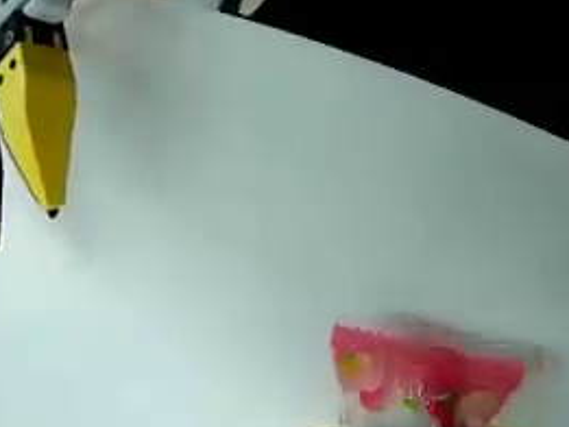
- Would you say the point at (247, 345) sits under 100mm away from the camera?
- no
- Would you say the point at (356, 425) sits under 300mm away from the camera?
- yes
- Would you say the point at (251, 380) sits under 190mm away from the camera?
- yes
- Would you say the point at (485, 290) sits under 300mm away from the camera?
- yes
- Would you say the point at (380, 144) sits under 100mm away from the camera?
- no
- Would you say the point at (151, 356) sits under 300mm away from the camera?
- yes
